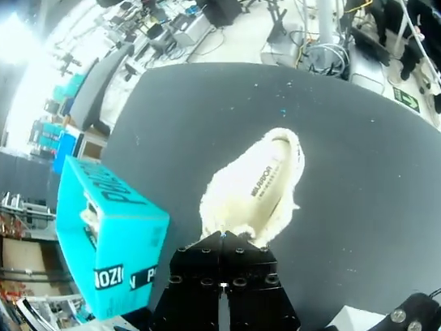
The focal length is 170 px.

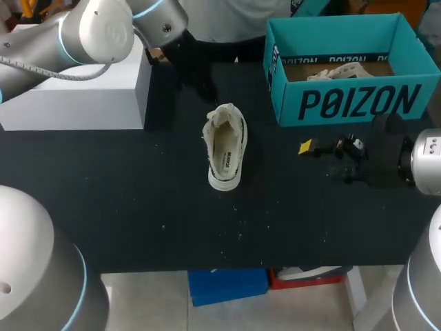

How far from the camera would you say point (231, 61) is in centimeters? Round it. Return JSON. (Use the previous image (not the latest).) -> {"result_cm": 136}
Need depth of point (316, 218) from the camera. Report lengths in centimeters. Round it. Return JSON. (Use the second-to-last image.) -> {"result_cm": 22}
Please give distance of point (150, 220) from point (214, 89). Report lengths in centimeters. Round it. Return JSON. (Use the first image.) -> {"result_cm": 31}
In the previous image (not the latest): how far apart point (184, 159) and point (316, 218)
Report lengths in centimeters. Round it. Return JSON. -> {"result_cm": 27}
